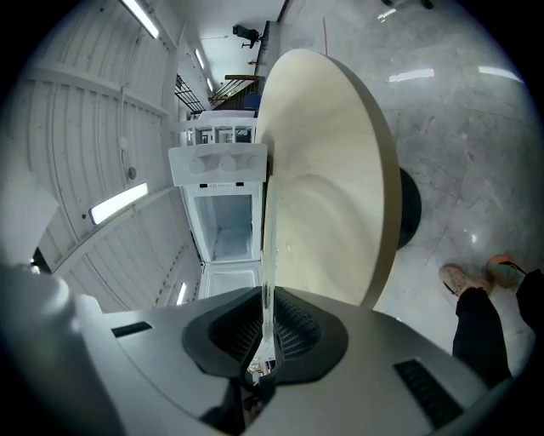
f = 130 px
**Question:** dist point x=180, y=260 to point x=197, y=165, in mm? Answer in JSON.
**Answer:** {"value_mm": 3831}

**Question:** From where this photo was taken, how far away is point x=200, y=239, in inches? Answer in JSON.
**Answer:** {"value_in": 16.3}

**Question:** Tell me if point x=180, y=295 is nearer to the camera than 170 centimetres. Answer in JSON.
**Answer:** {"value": false}

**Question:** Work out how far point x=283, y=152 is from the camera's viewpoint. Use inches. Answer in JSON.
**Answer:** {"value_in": 8.9}

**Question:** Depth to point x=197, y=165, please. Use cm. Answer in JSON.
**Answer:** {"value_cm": 25.3}

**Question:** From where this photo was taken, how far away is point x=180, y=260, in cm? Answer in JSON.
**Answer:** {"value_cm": 309.7}

